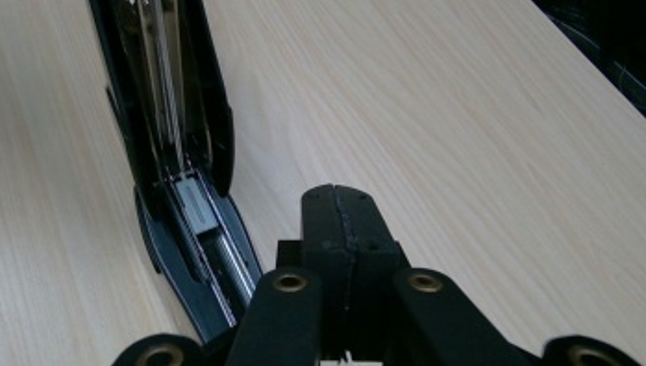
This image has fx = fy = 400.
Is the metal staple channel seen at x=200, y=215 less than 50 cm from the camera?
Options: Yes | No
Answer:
Yes
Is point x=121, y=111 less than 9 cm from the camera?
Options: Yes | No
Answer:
No
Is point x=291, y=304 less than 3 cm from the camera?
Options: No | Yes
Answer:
No
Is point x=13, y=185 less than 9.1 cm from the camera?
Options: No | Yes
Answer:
No
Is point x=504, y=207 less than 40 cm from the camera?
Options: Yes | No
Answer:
Yes
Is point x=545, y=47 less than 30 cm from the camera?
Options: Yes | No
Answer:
No
